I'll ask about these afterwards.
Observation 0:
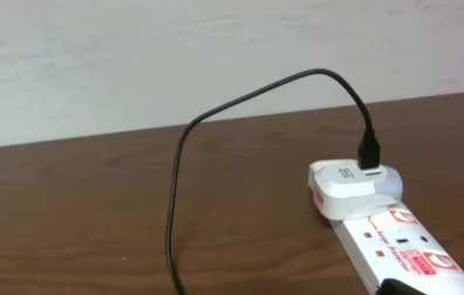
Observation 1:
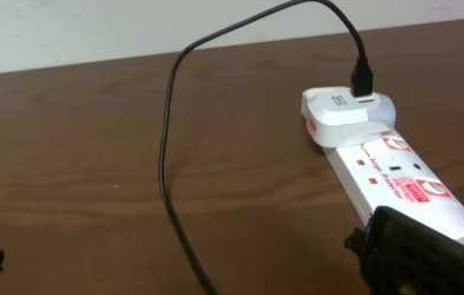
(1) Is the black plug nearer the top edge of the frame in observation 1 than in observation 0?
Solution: yes
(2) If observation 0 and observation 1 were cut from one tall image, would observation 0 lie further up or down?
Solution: up
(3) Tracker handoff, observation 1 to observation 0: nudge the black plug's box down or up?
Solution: down
